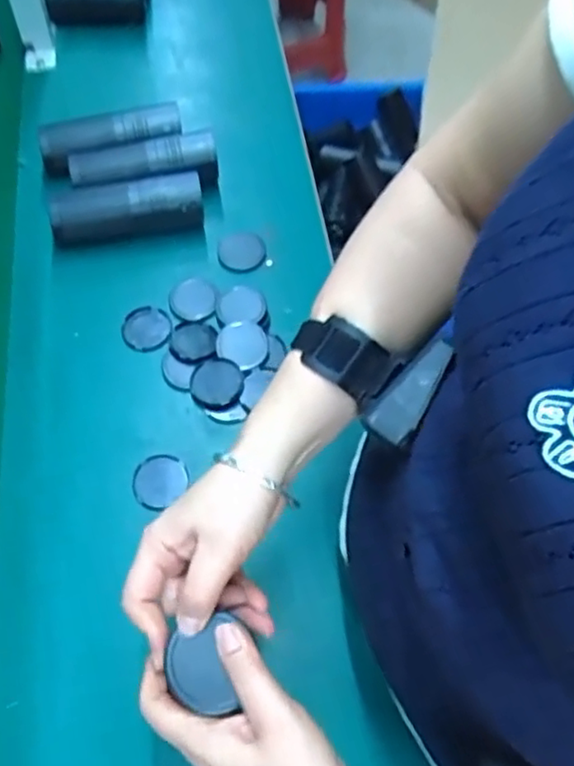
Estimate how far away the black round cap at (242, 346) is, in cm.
62.6
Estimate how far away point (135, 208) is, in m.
0.675
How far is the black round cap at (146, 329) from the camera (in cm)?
64.7
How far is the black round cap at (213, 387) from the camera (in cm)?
60.7
